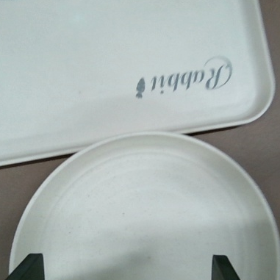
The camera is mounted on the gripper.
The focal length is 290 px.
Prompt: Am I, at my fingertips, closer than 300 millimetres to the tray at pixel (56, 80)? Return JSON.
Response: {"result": true}

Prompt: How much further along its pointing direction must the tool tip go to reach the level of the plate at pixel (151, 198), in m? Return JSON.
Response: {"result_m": 0.073}

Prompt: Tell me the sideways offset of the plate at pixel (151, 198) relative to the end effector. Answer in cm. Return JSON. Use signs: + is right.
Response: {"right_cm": 1.5}

